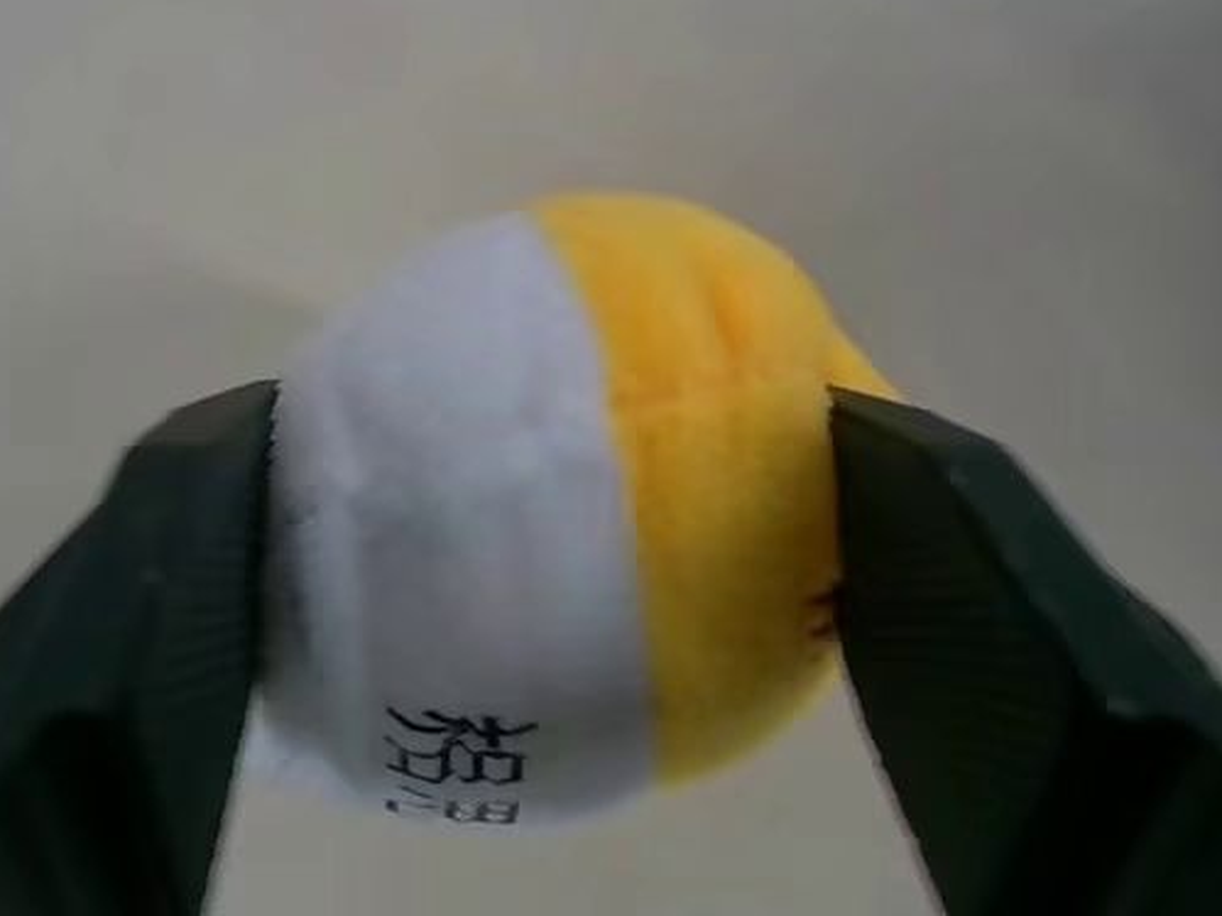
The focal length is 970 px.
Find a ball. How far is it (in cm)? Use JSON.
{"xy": [554, 559], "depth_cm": 8.0}
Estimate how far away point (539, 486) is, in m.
0.08
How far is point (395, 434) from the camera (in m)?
0.08
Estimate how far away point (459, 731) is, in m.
0.08
